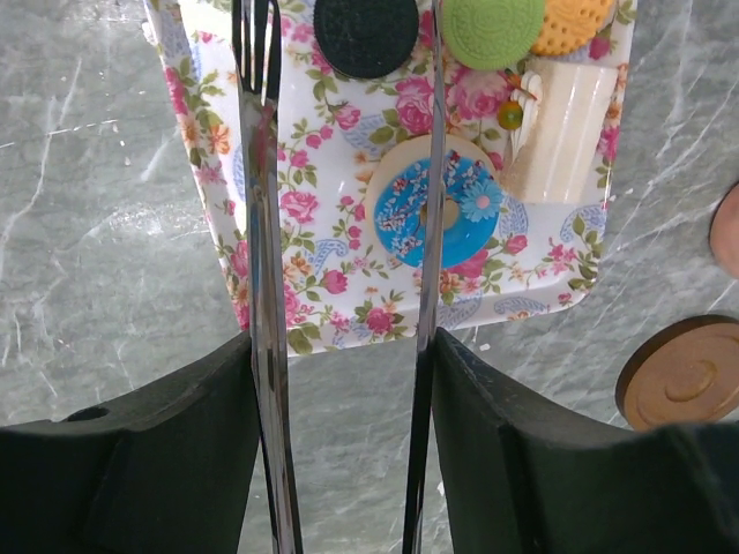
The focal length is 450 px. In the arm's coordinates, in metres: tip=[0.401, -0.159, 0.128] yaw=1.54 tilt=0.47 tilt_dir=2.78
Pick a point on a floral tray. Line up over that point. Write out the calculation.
Floral tray: pixel (350, 294)
Where the gripper would land: (327, 227)
Offset right in the picture ≈ 0.013 m
Offset up in the picture ≈ -0.044 m
Picture right, in the arm's axes = (cos(yaw), sin(yaw)) = (cos(1.54), sin(1.54)) = (0.031, 1.000)
Picture up, in the arm's axes = (-sin(yaw), cos(yaw)) = (-1.000, 0.031)
Move = offset right × picture right + offset up × picture up = 0.013 × (0.031, 1.000) + (-0.044) × (-1.000, 0.031) = (0.044, 0.012) m
Goal = tip + move = (0.401, -0.159) + (0.044, 0.012) = (0.445, -0.147) m
Length of the move = √(0.044² + 0.012²) = 0.046 m
Lined up already (within 0.02 m)? 0.046 ≥ 0.02, so no
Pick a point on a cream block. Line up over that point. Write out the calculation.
Cream block: pixel (547, 170)
Where the gripper would land: (327, 227)
Offset right in the picture ≈ 0.107 m
Offset up in the picture ≈ 0.035 m
Picture right, in the arm's axes = (cos(yaw), sin(yaw)) = (cos(1.54), sin(1.54)) = (0.031, 1.000)
Picture up, in the arm's axes = (-sin(yaw), cos(yaw)) = (-1.000, 0.031)
Move = offset right × picture right + offset up × picture up = 0.107 × (0.031, 1.000) + 0.035 × (-1.000, 0.031) = (-0.032, 0.108) m
Goal = tip + move = (0.401, -0.159) + (-0.032, 0.108) = (0.369, -0.051) m
Length of the move = √((-0.032)² + 0.108²) = 0.113 m
Lined up already (within 0.02 m)? 0.113 ≥ 0.02, so no
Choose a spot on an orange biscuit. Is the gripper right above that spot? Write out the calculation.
Orange biscuit: pixel (573, 22)
Where the gripper would land: (327, 227)
Offset right in the picture ≈ 0.115 m
Offset up in the picture ≈ 0.100 m
Picture right, in the arm's axes = (cos(yaw), sin(yaw)) = (cos(1.54), sin(1.54)) = (0.031, 1.000)
Picture up, in the arm's axes = (-sin(yaw), cos(yaw)) = (-1.000, 0.031)
Move = offset right × picture right + offset up × picture up = 0.115 × (0.031, 1.000) + 0.100 × (-1.000, 0.031) = (-0.096, 0.118) m
Goal = tip + move = (0.401, -0.159) + (-0.096, 0.118) = (0.305, -0.041) m
Length of the move = √((-0.096)² + 0.118²) = 0.152 m
Lined up (within 0.02 m)? 0.152 ≥ 0.02, so no
